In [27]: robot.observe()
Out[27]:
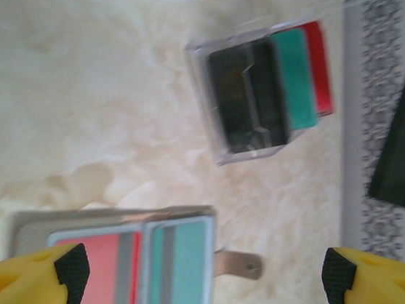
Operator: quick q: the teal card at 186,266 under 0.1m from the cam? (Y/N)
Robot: N
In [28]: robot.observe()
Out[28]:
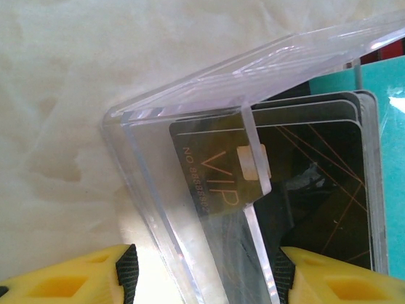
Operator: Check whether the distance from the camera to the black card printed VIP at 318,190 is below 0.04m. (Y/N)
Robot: N
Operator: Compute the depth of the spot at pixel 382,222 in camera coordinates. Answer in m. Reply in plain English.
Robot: As far as I can tell, the spot at pixel 382,222 is 0.071m from the camera.
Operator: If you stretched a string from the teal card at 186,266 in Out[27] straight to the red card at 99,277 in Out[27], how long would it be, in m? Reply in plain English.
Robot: The distance separating the teal card at 186,266 in Out[27] and the red card at 99,277 in Out[27] is roughly 0.073m.
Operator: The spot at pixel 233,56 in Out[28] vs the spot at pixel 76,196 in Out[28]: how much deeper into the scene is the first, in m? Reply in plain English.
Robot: Behind the spot at pixel 76,196 in Out[28], at a greater camera distance, sits the spot at pixel 233,56 in Out[28], by 0.026m.
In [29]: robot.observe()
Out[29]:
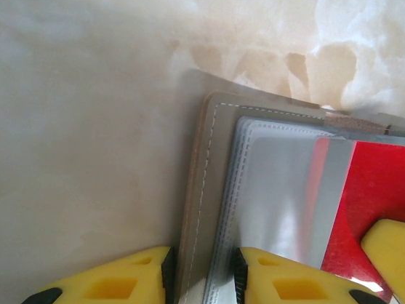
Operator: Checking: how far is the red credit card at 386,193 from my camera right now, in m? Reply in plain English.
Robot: Relative to the camera, the red credit card at 386,193 sits at a depth of 0.114m.
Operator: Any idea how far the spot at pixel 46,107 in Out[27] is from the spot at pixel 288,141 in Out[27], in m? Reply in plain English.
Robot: As the crow flies, the spot at pixel 46,107 in Out[27] to the spot at pixel 288,141 in Out[27] is 0.187m.
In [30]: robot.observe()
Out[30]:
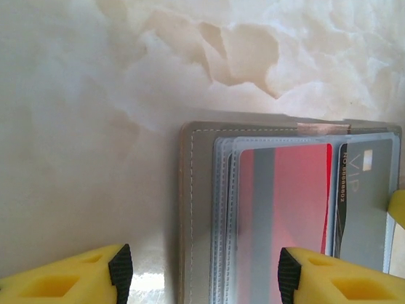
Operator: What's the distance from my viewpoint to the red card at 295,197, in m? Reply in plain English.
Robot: From where the picture was taken, the red card at 295,197 is about 0.132m away.
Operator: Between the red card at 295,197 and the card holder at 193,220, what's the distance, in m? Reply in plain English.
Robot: Measured in 3D, the distance from the red card at 295,197 to the card holder at 193,220 is 0.053m.
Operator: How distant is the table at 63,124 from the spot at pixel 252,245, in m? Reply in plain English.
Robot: Going straight from the spot at pixel 252,245 to the table at 63,124 covers 0.088m.
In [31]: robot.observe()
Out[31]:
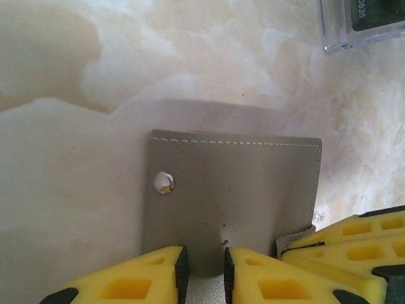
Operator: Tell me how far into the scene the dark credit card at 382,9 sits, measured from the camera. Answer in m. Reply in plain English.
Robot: In camera coordinates, the dark credit card at 382,9 has a depth of 0.141m.
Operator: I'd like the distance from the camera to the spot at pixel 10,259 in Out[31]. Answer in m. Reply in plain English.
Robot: The spot at pixel 10,259 in Out[31] lies at roughly 0.072m from the camera.
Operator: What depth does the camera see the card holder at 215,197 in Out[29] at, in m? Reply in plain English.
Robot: The range from the camera to the card holder at 215,197 in Out[29] is 0.087m.
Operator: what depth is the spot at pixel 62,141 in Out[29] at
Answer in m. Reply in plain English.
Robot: The distance from the camera to the spot at pixel 62,141 in Out[29] is 0.068m.
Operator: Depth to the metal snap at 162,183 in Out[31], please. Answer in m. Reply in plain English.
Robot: From the lens, the metal snap at 162,183 in Out[31] is about 0.089m away.
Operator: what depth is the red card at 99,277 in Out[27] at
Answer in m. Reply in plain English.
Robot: In camera coordinates, the red card at 99,277 in Out[27] has a depth of 0.159m.
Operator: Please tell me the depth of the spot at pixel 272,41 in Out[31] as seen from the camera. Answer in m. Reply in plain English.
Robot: From where the picture was taken, the spot at pixel 272,41 in Out[31] is about 0.125m away.
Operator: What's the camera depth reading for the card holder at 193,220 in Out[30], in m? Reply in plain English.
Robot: The depth of the card holder at 193,220 in Out[30] is 0.108m.
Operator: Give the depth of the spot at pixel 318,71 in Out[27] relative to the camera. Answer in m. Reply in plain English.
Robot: In camera coordinates, the spot at pixel 318,71 in Out[27] has a depth of 0.272m.
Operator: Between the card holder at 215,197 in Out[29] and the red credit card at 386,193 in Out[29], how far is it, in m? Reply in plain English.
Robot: distance from the red credit card at 386,193 in Out[29] to the card holder at 215,197 in Out[29] is roughly 0.075m
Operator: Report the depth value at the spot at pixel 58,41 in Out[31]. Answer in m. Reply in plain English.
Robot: The spot at pixel 58,41 in Out[31] lies at roughly 0.073m from the camera.
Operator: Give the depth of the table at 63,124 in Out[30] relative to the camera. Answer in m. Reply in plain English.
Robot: The distance from the camera to the table at 63,124 in Out[30] is 0.084m.
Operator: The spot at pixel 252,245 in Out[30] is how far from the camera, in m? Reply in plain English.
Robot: Measured from the camera, the spot at pixel 252,245 in Out[30] is 0.122m away.
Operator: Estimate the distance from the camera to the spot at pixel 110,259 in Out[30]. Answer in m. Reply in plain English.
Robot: Along the camera's viewing axis, the spot at pixel 110,259 in Out[30] is 0.077m out.
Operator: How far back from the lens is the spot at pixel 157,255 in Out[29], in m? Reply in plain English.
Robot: The distance from the camera to the spot at pixel 157,255 in Out[29] is 0.081m.
